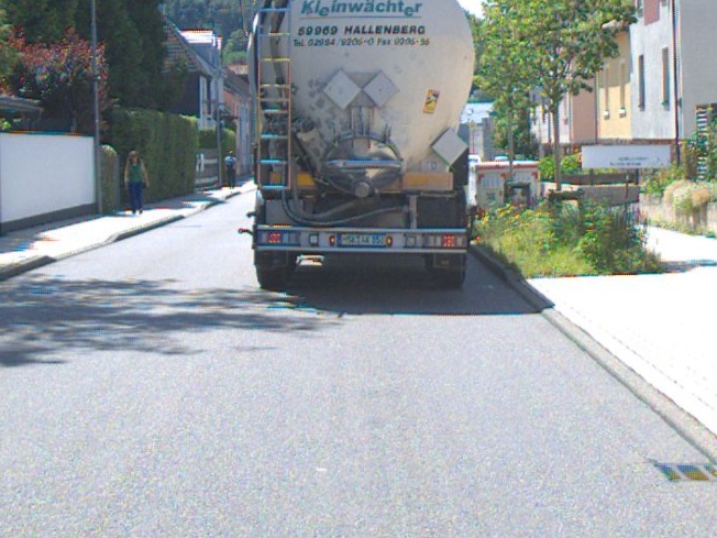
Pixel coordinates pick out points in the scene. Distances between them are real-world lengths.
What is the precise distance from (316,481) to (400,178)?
11137 mm

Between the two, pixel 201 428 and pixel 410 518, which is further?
pixel 201 428

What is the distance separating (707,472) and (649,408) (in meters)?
2.19

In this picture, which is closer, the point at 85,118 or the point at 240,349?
the point at 240,349

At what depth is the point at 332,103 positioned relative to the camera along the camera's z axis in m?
18.7

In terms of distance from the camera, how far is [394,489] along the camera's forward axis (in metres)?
8.51

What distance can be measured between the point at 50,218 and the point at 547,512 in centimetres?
3177

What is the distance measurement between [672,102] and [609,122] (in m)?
12.8

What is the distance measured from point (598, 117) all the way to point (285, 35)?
4531cm

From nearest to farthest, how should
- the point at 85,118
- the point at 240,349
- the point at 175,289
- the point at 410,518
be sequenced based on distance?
the point at 410,518 → the point at 240,349 → the point at 175,289 → the point at 85,118

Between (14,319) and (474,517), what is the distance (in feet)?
34.0

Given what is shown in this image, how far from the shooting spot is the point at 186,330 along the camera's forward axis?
1600cm

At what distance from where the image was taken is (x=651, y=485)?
335 inches

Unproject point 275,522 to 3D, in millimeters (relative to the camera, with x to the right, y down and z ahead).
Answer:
(-357, 1028, 7673)

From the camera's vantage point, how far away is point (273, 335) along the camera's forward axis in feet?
51.0

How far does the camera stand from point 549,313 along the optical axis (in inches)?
701

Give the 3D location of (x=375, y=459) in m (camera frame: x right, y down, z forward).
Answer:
(0.09, 0.93, 9.21)

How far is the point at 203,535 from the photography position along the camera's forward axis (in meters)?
7.29

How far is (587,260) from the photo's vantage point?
2252 centimetres

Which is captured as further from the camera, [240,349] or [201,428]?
[240,349]

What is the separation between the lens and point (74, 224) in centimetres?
3789

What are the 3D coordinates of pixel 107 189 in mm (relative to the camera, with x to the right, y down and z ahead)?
(-6534, -1964, 46320)

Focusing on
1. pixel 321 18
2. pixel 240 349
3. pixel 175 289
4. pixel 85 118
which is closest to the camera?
pixel 240 349
